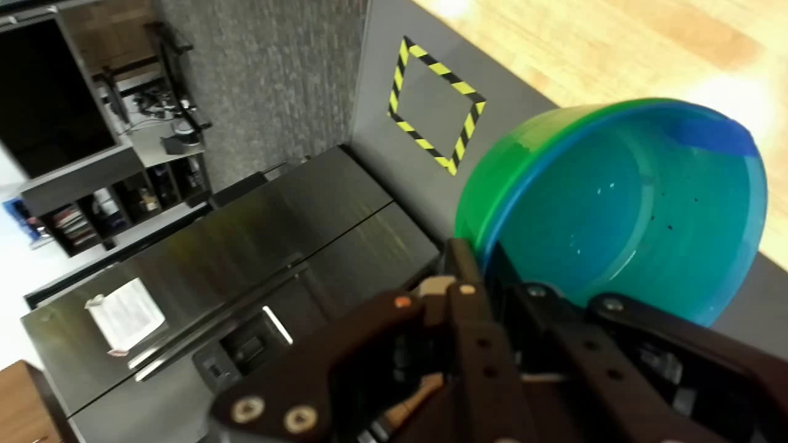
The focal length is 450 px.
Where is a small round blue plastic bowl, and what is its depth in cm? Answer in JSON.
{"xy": [612, 209], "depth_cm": 21.7}
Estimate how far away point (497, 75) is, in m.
1.67
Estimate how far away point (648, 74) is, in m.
0.35
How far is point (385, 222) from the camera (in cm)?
244.8
